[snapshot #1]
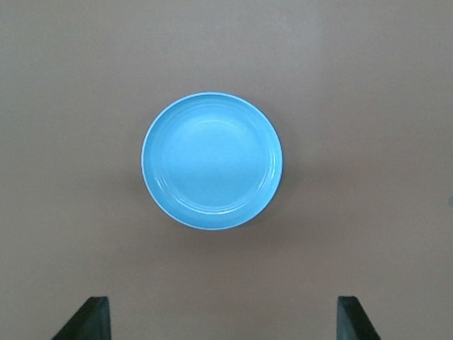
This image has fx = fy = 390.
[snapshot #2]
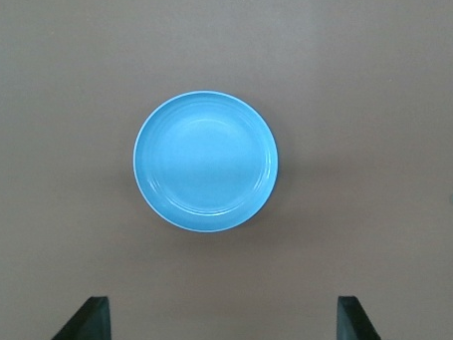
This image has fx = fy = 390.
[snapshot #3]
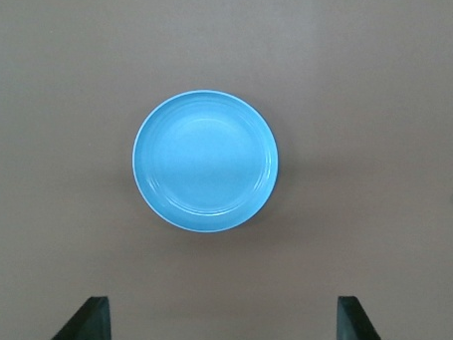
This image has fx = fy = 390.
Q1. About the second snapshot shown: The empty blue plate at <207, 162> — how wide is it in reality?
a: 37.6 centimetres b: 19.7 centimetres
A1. b

